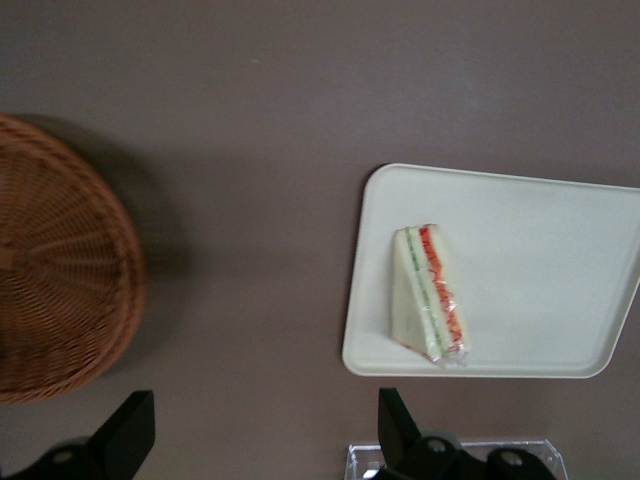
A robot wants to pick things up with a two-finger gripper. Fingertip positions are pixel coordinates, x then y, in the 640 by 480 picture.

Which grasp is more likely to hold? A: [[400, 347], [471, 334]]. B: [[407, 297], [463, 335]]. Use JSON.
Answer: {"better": "A", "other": "slips"}

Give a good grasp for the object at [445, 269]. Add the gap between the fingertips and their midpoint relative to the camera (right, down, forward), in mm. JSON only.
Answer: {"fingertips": [[403, 351], [469, 317]], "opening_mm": 86, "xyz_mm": [133, 104, 451]}

